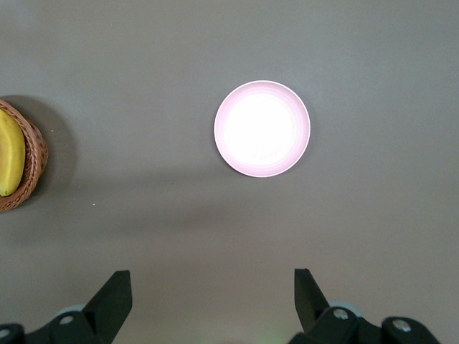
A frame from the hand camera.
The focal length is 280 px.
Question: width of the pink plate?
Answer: Side to side, the width of the pink plate is about 196 mm.

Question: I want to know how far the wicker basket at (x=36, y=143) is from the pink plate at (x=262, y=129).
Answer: The distance separating the wicker basket at (x=36, y=143) and the pink plate at (x=262, y=129) is roughly 455 mm.

